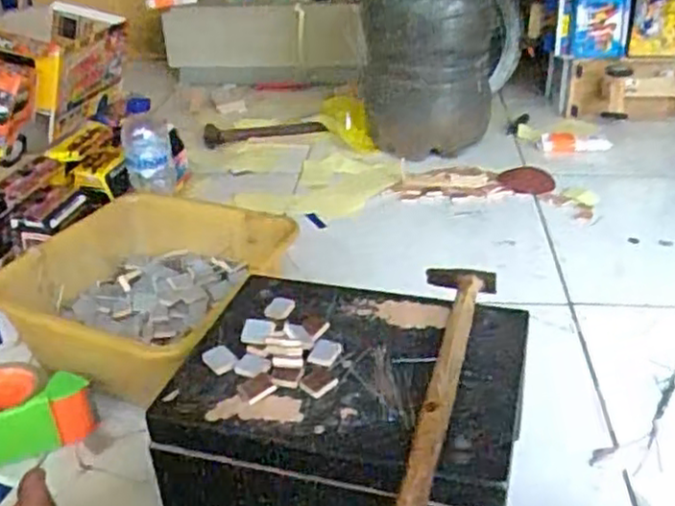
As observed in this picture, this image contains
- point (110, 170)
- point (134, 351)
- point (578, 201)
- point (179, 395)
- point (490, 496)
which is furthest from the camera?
point (578, 201)

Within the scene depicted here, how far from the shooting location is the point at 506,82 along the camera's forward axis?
1.564 metres

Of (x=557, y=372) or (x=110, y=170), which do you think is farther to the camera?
(x=110, y=170)

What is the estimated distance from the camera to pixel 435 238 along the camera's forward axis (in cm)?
105.8

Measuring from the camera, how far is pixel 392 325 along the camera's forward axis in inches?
25.38

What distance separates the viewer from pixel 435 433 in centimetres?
50.3

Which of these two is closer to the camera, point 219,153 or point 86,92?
point 86,92

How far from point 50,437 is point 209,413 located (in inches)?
9.56

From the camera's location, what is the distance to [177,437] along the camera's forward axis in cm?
56.4

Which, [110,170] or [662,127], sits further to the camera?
[662,127]

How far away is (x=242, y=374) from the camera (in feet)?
1.923

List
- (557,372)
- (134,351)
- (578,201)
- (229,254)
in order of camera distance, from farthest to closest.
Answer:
(578,201)
(229,254)
(557,372)
(134,351)

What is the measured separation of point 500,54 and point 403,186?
0.505m

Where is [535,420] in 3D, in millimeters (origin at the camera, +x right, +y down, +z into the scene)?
(195, 164, 704)

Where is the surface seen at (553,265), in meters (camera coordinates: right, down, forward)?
(0.295, 0.017, 0.959)

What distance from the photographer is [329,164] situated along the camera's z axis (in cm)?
125.5

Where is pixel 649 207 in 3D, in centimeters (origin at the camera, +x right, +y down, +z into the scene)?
(48.8, -7.1, 108.7)

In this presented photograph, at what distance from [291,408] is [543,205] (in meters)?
0.680

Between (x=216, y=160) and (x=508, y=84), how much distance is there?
699mm

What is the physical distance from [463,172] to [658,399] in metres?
0.584

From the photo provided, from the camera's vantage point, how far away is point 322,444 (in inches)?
20.88

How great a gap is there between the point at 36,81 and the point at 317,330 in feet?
1.754

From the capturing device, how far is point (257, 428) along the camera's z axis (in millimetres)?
543
